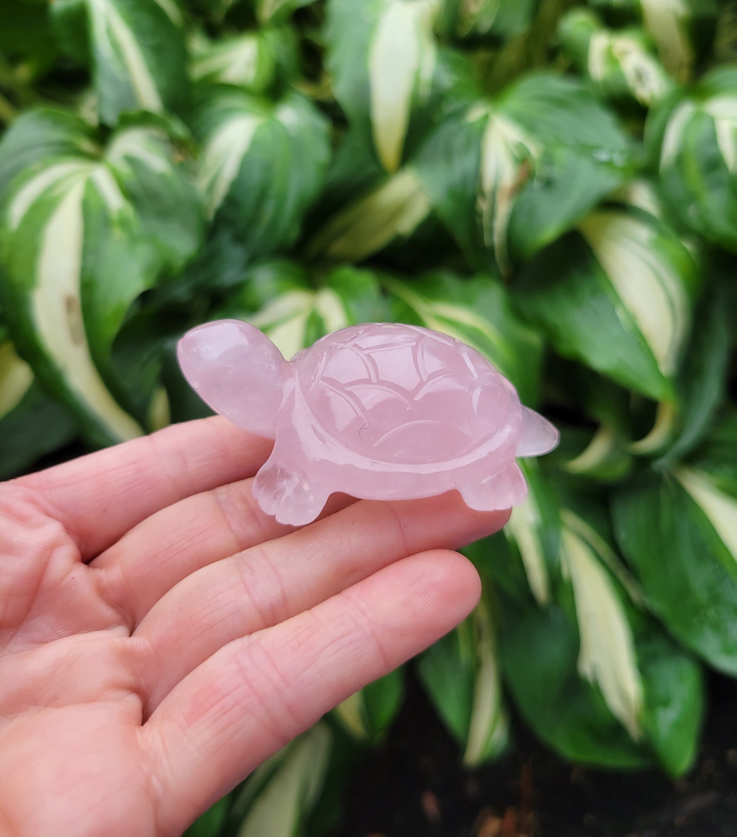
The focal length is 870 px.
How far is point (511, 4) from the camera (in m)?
0.364
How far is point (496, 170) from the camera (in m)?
0.293
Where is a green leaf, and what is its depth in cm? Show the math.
Pixel: (601, 663)
Edge pixels: (563, 511), (674, 774)
Apparent size = √((674 - 563)² + (774 - 511)²) = 285 px
Actual size ≈ 10.0 cm
Distance from the camera = focal length × actual size / apparent size = 870 × 10.0 / 285 = 30.5 cm
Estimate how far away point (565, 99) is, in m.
0.310
